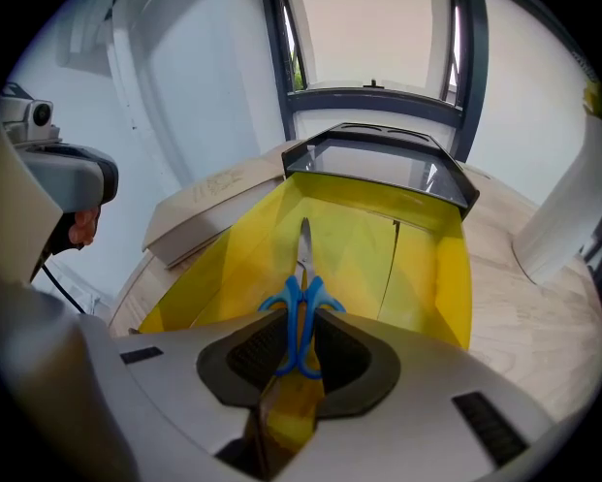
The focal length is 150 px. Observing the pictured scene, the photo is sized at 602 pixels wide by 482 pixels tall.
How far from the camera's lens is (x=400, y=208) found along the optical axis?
0.145 m

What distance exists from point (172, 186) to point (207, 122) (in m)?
0.518

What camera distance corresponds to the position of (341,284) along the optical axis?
12.5 cm

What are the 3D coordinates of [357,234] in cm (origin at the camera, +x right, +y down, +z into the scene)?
(6.3, -0.7, 15.7)

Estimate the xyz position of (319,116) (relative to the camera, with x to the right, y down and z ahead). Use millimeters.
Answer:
(99, -667, 641)

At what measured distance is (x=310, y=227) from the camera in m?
0.173

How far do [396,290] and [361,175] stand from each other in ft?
0.393

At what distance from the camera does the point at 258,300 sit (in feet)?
0.411

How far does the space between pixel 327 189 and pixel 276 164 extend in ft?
0.756

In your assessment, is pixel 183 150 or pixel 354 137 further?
pixel 183 150

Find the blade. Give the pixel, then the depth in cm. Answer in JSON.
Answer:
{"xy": [304, 245], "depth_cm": 14.9}

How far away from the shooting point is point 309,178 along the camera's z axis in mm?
172

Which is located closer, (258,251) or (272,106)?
(258,251)

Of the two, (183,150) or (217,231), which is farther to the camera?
(183,150)

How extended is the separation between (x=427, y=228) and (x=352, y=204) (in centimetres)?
9.6

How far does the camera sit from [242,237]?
142 millimetres

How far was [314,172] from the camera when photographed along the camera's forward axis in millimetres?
152

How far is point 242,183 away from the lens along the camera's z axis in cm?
18.9
